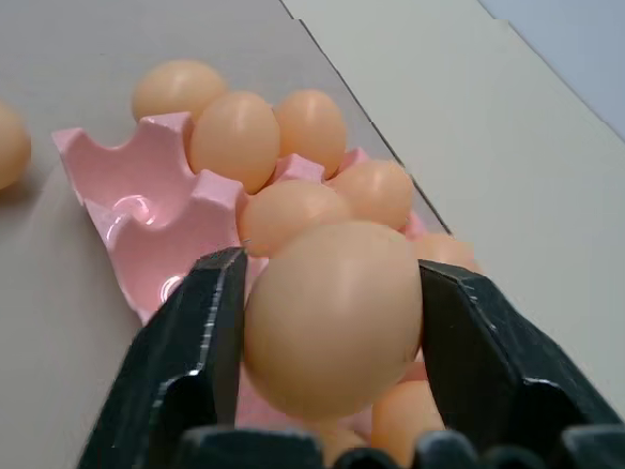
[request] What's the depth of the egg at (334,320) in this frame?
A) 112 mm B) 80 mm
[reply] B) 80 mm
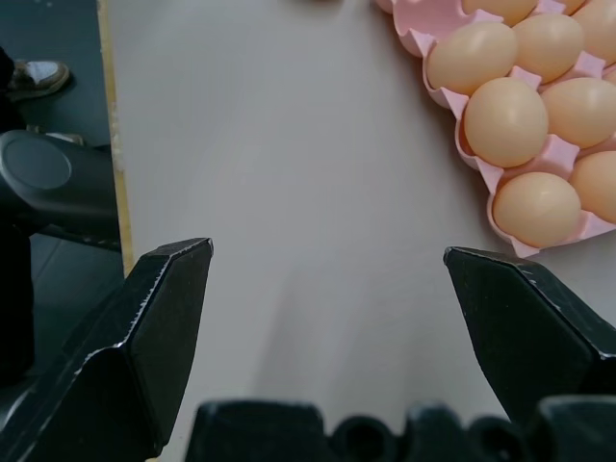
[request] What's the depth of point (174,403) in this frame?
A) 34 mm B) 72 mm
[reply] B) 72 mm
